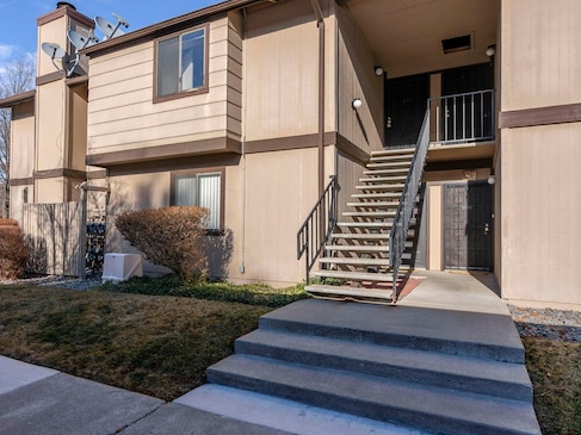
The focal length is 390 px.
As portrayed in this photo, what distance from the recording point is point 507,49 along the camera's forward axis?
5.97m

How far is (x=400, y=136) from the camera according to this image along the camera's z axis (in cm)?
990

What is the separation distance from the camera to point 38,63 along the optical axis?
12.1 m

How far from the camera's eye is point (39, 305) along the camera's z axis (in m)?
6.13

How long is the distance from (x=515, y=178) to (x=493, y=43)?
4.49m

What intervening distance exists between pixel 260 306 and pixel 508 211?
396 cm

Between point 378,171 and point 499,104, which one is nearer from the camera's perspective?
point 499,104

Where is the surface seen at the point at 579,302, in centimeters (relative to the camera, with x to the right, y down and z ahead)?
(399, 117, 542)

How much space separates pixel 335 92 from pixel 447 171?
150 inches

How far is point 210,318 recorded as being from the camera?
5077 mm

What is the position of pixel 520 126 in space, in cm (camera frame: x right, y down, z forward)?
(342, -135, 579)

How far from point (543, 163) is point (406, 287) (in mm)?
2730

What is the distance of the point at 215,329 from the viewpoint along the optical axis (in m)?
4.70

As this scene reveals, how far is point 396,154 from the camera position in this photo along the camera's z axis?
905 centimetres

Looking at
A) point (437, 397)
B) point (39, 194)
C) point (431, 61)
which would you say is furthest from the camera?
point (39, 194)

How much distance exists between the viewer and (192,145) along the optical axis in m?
7.77

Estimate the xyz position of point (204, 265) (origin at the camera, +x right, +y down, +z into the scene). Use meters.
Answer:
(-1.74, 0.97, 7.79)

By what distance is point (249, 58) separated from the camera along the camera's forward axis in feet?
25.9

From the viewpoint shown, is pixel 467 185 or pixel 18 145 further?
pixel 18 145

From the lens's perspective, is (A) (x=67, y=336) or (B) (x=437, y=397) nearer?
(B) (x=437, y=397)

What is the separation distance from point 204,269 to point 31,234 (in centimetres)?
500

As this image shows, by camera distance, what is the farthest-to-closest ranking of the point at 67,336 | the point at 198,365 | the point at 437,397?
the point at 67,336
the point at 198,365
the point at 437,397

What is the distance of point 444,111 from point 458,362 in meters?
7.45
